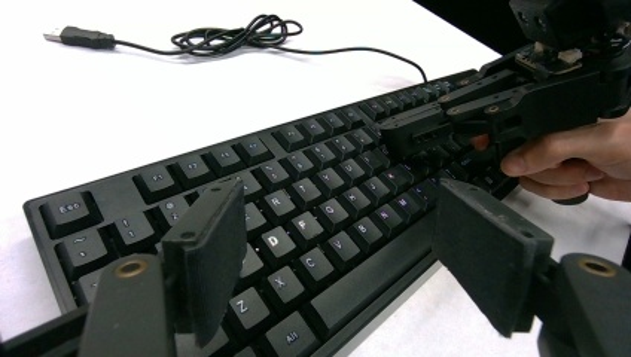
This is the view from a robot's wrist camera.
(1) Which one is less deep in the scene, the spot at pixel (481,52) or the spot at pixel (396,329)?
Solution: spot at pixel (396,329)
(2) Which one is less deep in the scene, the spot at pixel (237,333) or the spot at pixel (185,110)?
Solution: spot at pixel (237,333)
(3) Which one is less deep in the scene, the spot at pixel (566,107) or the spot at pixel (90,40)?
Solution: spot at pixel (566,107)
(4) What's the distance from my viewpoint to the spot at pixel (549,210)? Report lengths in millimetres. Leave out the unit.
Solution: 273
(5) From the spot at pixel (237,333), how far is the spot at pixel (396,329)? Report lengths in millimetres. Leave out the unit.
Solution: 83
